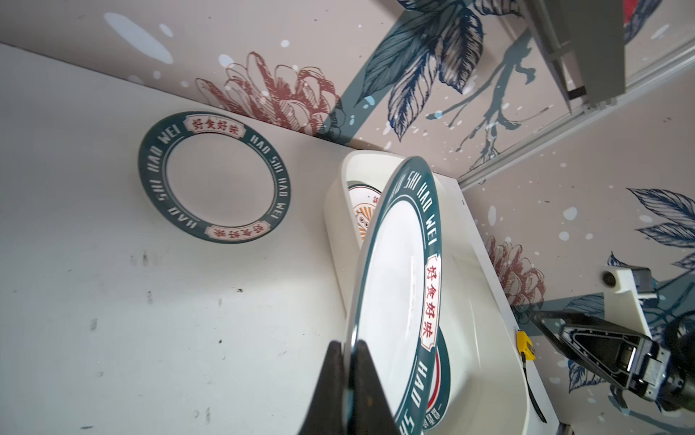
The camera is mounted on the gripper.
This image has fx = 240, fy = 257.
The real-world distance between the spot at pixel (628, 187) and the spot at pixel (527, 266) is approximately 30.1 centimeters.
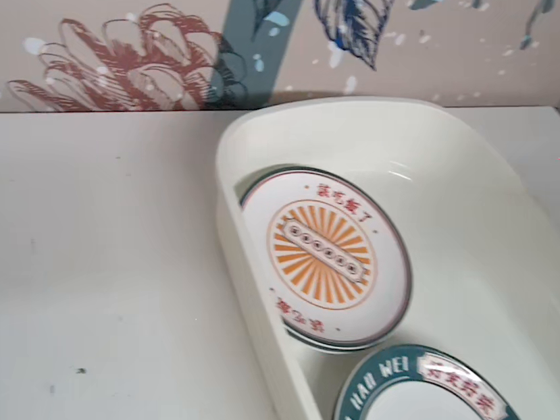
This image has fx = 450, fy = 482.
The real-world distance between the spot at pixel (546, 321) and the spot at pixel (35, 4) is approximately 55.9 centimeters.
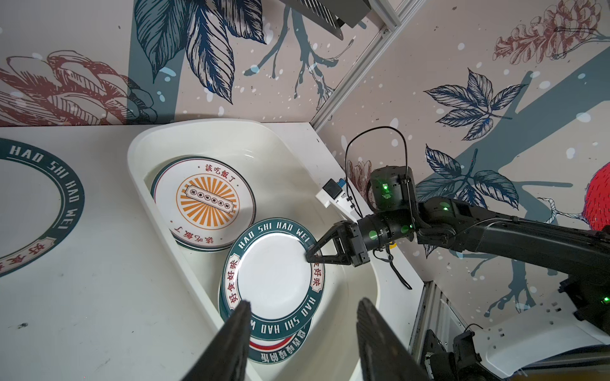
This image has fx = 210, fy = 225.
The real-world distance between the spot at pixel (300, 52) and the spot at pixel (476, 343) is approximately 75.1 centimeters.
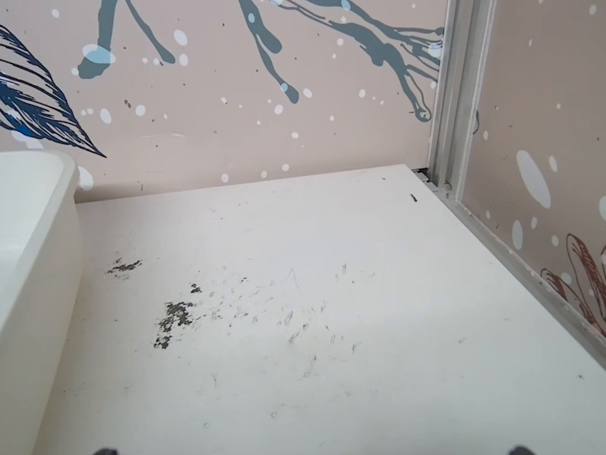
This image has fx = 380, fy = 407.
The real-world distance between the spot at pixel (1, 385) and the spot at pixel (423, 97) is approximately 48.9 centimeters.
